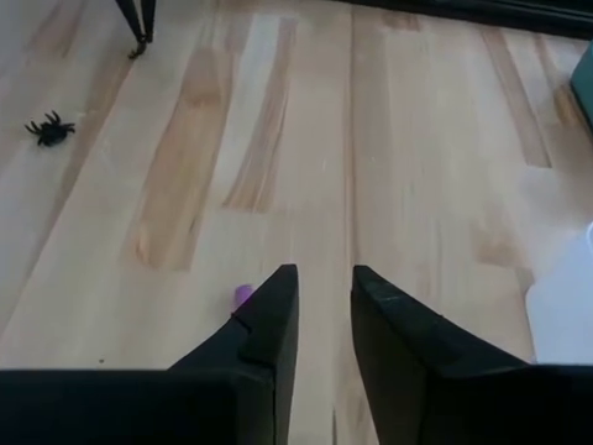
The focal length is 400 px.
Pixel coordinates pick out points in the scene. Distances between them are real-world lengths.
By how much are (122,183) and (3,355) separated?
0.386 feet

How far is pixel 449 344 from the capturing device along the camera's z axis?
66 millimetres

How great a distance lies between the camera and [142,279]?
0.754ft

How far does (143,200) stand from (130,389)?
0.24m

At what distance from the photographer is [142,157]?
278 millimetres

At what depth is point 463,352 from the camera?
0.06 meters

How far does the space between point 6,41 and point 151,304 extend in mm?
273

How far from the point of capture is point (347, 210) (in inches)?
10.80

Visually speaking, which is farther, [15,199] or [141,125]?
[141,125]

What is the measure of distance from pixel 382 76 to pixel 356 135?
0.08 m

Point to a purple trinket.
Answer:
(243, 294)

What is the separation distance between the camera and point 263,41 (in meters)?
0.37

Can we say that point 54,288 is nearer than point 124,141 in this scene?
Yes

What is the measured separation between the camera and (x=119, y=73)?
32.2cm

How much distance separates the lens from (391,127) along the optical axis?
325 mm

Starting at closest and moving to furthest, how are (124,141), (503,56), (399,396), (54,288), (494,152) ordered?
(399,396), (54,288), (124,141), (494,152), (503,56)

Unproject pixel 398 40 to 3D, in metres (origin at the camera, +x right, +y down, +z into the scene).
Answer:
(0.101, -0.180, 0.397)

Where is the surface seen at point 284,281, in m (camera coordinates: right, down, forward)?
(-0.003, 0.014, 0.093)
